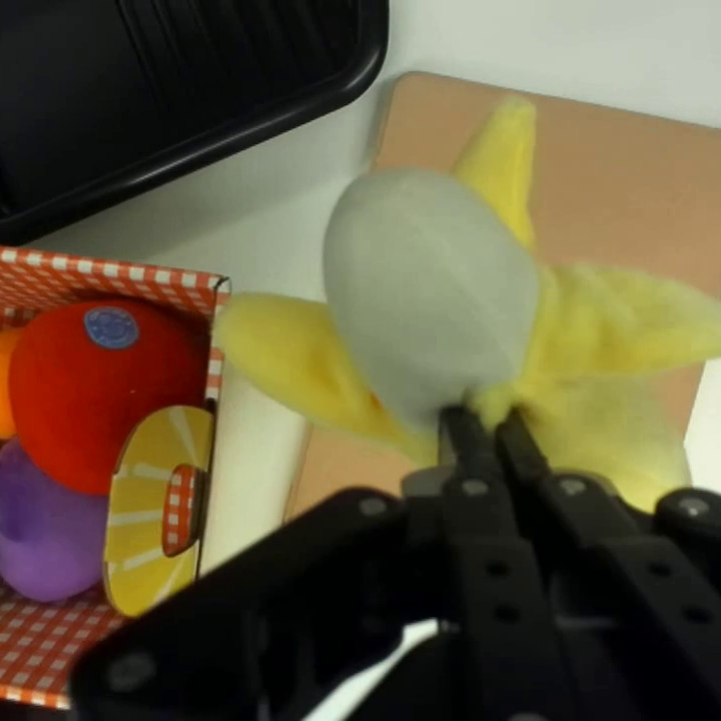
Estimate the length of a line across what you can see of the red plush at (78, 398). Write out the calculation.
Actual span: about 8.2 cm
Opposite edges: (25, 449), (171, 311)
Span in the image = sqrt((171 - 25)^2 + (449 - 311)^2) = 201 px
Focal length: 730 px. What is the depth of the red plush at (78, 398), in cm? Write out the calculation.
Depth = focal length * actual span / span in the image = 730 * 8.2 / 201 = 29.8 cm
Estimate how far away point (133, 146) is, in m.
0.381
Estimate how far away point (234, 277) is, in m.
0.382
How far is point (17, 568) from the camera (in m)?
0.328
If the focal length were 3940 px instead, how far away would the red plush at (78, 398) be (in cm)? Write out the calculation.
Depth = focal length * actual span / span in the image = 3940 * 8.2 / 201 = 160.7 cm
